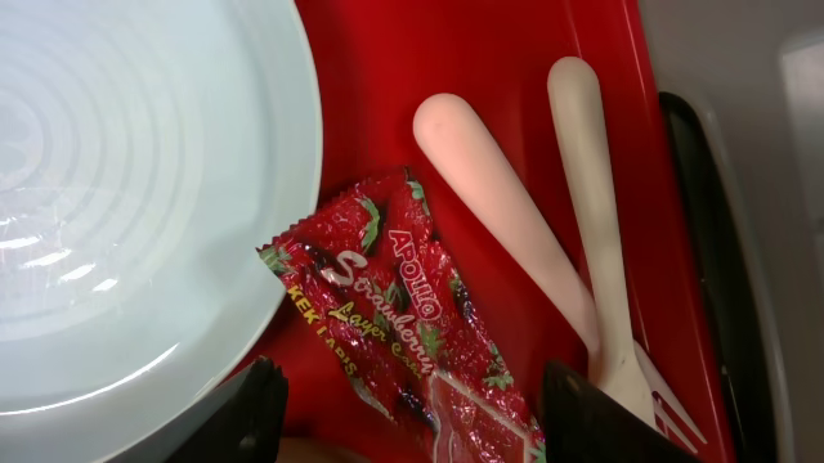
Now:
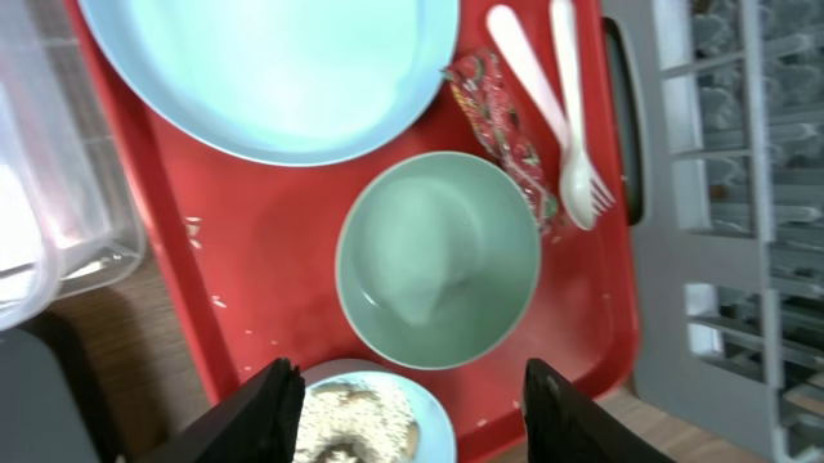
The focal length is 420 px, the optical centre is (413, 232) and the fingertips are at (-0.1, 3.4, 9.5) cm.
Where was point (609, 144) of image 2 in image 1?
[691, 323]
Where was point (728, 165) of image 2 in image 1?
out of view
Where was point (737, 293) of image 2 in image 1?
out of view
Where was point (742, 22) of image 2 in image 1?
out of view
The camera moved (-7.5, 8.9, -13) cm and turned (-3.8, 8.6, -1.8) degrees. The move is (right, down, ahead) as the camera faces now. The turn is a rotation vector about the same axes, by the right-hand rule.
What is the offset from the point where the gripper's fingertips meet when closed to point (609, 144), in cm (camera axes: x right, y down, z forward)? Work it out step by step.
Match in image 1: (691, 323)
Lens distortion: small
Without the rotation = (691, 323) rotated by (3.8, -8.6, 1.8) degrees = (603, 295)
Shift in y = 295 - 144 = 151 px
Pixels from centre = 295 - 232 = 63 px
Depth = (focal length × move down - pixels from centre × move ahead) / shift = (420 × 8.9 - 63 × (-13)) / 151 = (3738 - (-819)) / 151 = 4557 / 151 = 30.2 cm
Right of the camera ≈ 14.3 cm
Down from the camera ≈ -6.4 cm
Offset = (right, down, depth) - fingertips = (14.3, -6.4, 30.2) - (-0.1, 3.4, 9.5) = (14.4, -9.8, 20.7) cm
Would closing now pinch that exact spot? no
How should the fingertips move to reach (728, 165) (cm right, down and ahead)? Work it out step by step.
Match in image 1: out of view, so can't triangulate
Depth by eye ≈ 24.5 cm
Right of the camera ≈ 18.7 cm
Down from the camera ≈ -4.0 cm
Offset = (right, down, depth) - fingertips = (18.7, -4.0, 24.5) - (-0.1, 3.4, 9.5) = (18.8, -7.4, 15.0) cm
Would closing now pinch that exact spot? no
